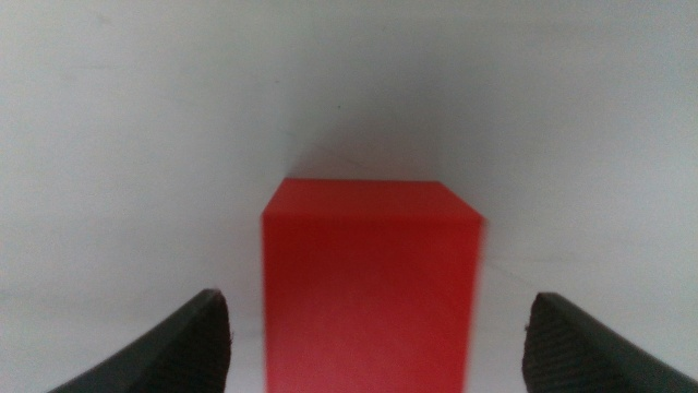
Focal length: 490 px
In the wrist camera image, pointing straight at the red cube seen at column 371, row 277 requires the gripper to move up.
